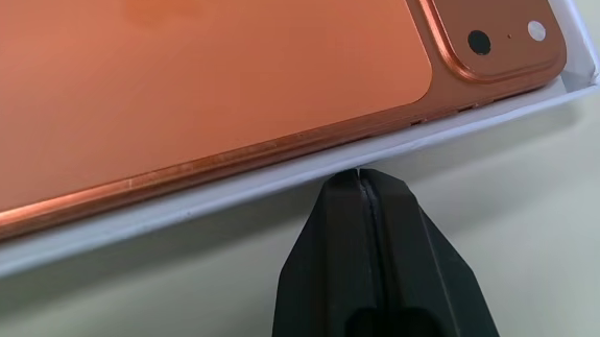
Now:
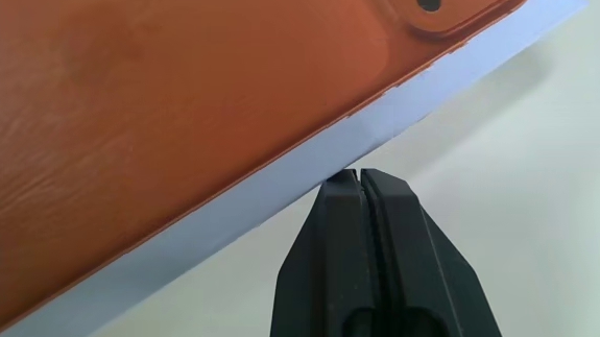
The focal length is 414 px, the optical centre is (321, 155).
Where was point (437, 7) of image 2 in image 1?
moved
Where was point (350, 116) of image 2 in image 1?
moved
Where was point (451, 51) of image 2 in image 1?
moved
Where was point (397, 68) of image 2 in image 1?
moved
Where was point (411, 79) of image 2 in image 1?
moved
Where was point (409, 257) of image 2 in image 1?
on the gripper
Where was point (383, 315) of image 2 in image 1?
on the gripper
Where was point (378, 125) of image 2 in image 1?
moved
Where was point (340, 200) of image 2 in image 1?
on the gripper
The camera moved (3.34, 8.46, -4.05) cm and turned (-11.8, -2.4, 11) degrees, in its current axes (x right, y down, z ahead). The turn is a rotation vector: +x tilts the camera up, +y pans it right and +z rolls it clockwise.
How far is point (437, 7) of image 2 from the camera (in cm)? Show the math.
Match in image 1: it moved, so can't triangulate
Depth ≈ 10.3 cm
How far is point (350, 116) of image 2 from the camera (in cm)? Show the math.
Match in image 1: it moved, so can't triangulate
Depth ≈ 9.1 cm
